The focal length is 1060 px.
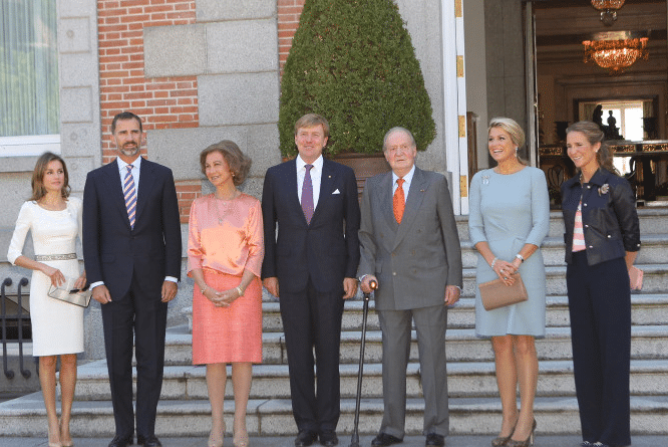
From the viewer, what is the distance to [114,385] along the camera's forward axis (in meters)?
6.47

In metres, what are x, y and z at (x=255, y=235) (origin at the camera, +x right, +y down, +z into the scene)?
(-0.47, 0.07, 6.37)

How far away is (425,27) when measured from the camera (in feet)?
31.5

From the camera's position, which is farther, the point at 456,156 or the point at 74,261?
the point at 456,156

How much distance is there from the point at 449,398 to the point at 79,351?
7.79ft

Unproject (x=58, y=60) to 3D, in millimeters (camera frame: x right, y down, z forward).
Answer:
(-2669, -1575, 10287)

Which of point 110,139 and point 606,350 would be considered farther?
point 110,139

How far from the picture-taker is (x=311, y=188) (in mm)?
6383

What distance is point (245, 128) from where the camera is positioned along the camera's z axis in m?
9.80

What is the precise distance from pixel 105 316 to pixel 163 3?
435cm

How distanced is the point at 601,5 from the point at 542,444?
10.0 m

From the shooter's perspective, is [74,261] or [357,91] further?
[357,91]

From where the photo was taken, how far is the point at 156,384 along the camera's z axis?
6487 millimetres

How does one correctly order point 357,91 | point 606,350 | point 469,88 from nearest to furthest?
point 606,350, point 357,91, point 469,88

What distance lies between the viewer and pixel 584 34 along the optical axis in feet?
66.2

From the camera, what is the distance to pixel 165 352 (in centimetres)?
772

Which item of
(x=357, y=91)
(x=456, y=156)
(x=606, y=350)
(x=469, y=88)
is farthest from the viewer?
(x=469, y=88)

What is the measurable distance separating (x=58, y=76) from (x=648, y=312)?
244 inches

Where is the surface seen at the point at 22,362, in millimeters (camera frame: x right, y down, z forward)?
(-2674, 1188, 9098)

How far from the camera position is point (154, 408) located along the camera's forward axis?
6514 millimetres

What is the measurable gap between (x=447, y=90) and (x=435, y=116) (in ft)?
0.91

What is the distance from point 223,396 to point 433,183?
180 cm

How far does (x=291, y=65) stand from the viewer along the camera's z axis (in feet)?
28.0
